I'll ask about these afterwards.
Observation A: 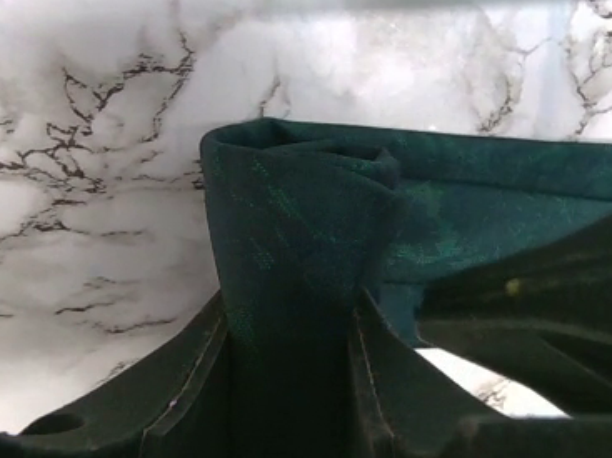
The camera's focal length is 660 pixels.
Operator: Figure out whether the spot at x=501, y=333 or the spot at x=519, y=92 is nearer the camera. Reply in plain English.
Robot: Going with the spot at x=501, y=333.
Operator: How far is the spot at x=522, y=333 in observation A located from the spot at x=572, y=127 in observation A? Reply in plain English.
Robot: Roughly 0.123 metres.
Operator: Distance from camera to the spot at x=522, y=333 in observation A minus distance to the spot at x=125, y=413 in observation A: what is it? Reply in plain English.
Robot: Depth difference is 0.042 metres.
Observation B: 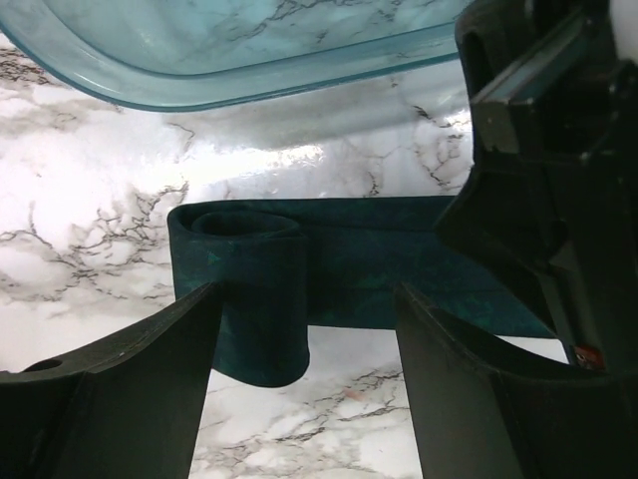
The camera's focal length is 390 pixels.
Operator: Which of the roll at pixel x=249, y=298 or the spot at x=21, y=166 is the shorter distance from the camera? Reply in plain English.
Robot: That would be the roll at pixel x=249, y=298.
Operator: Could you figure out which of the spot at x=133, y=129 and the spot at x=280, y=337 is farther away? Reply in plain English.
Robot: It's the spot at x=133, y=129.
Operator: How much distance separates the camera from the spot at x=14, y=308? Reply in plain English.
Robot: That's 0.230 metres.
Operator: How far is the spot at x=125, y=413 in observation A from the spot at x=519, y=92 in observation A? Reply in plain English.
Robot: Somewhere around 0.168 metres.
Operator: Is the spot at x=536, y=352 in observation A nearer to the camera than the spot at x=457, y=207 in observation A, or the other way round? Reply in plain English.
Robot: The spot at x=536, y=352 in observation A is closest.
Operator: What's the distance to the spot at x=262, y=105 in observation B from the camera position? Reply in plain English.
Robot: About 0.204 metres.
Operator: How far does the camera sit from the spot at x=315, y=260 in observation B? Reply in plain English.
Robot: Estimated at 0.206 metres.
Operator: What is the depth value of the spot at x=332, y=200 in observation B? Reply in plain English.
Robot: Roughly 0.208 metres.
